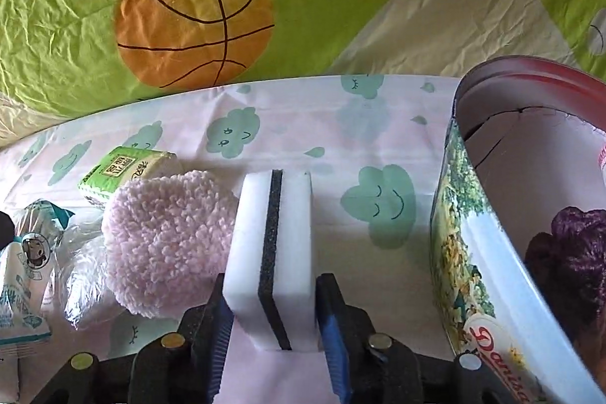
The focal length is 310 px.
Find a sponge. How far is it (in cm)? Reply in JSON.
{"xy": [268, 288], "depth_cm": 8.5}
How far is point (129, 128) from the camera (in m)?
0.29
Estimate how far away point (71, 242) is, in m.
0.17
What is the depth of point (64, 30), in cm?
21.2
